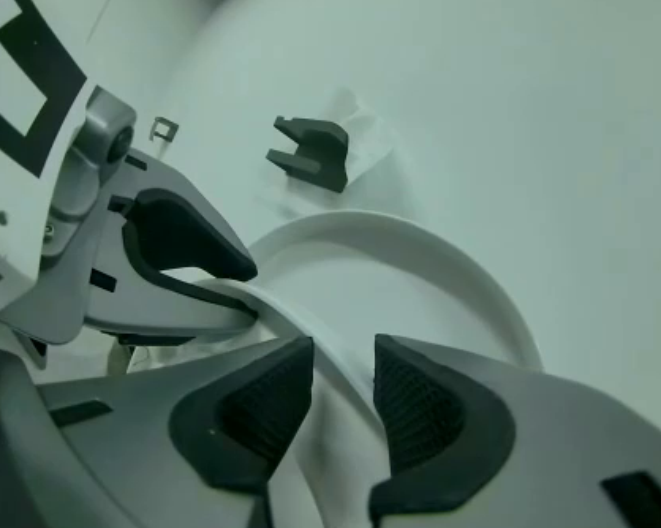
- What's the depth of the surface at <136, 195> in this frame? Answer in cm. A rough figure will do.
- 10 cm
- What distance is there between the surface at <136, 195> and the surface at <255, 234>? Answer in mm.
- 454 mm
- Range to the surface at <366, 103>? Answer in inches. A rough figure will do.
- 16 in
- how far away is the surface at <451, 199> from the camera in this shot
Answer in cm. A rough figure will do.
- 32 cm
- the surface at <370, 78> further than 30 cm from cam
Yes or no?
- yes
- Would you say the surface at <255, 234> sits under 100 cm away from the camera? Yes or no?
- yes
